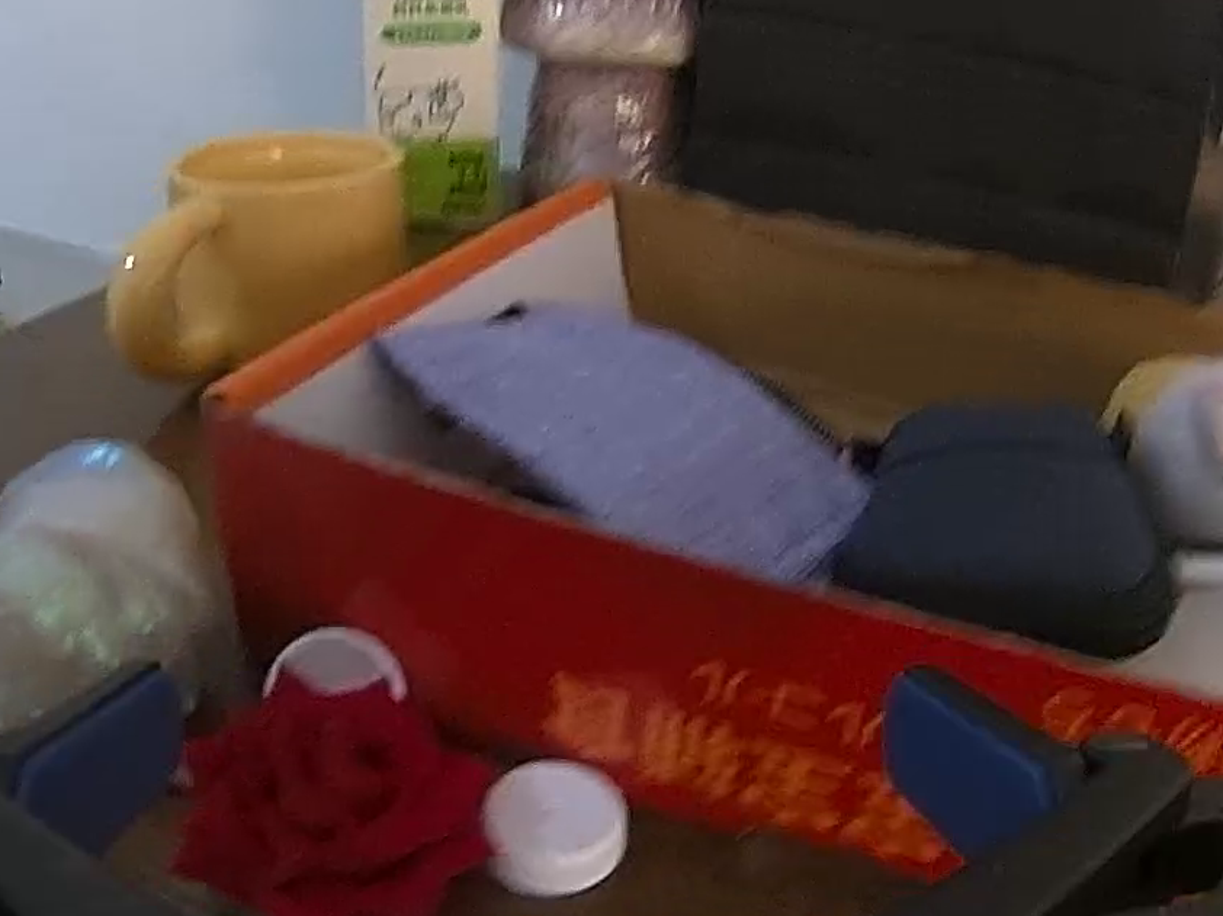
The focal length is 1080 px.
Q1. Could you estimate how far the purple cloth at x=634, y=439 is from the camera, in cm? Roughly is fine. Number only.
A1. 27

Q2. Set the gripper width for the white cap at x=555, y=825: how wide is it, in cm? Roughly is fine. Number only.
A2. 3

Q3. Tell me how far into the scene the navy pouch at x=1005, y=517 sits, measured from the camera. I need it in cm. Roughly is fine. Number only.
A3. 21

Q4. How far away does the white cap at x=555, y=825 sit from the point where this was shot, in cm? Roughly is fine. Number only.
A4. 21

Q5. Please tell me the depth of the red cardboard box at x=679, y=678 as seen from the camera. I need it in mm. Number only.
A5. 200

